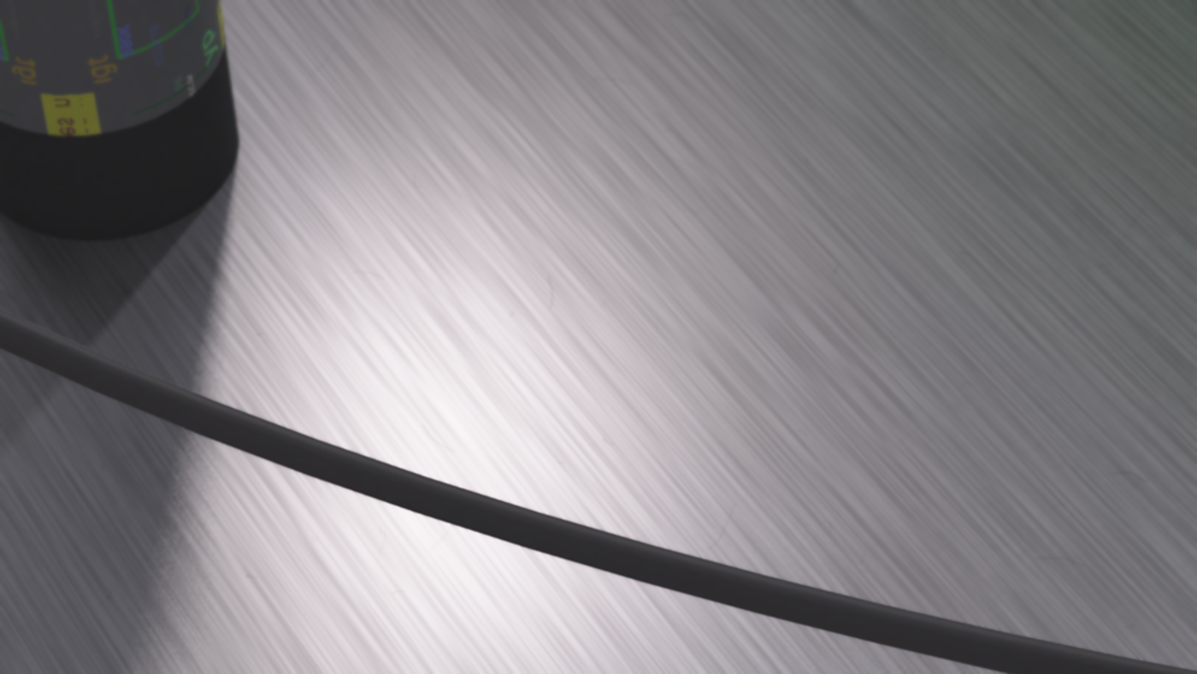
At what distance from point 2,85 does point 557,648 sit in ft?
0.74

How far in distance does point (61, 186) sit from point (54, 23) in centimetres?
6.0

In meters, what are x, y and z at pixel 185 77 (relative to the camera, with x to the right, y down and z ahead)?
(-0.114, -0.071, 0.967)

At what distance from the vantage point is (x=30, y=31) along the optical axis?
93.7 cm

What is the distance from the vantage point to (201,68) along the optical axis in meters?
0.97

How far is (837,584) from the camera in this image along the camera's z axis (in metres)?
0.89

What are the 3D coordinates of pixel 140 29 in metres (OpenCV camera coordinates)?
(-0.123, -0.083, 0.944)

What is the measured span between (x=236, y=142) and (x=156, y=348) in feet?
0.26

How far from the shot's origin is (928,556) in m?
0.90

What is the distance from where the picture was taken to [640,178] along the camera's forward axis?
39.44 inches

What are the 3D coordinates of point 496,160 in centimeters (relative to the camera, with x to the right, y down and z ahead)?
(-2.9, -5.1, 100.9)

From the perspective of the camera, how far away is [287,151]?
1.01 metres

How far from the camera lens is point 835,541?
902 millimetres

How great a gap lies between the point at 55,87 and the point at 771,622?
245mm

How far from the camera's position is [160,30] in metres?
0.95

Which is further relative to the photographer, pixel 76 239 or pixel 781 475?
pixel 76 239

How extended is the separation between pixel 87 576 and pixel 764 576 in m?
0.35

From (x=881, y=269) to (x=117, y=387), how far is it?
1.282ft

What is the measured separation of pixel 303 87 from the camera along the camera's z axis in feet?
3.40
